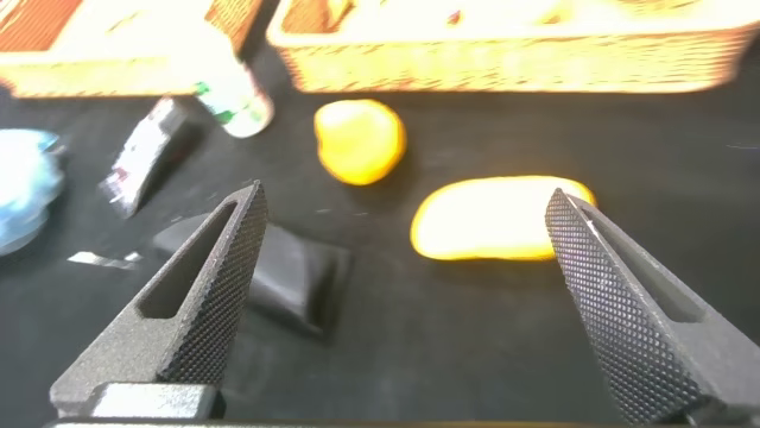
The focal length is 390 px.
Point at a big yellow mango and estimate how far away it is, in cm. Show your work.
Pixel: (479, 219)
Edge pixels: (502, 177), (502, 258)
Span in the image = 258 - 177 = 81 px
Actual span ~ 5.7 cm
Distance from the camera = focal length * actual span / span in the image = 390 * 5.7 / 81 = 27.4 cm
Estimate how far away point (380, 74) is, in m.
0.379
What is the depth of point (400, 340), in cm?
28.5
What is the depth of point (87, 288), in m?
0.386
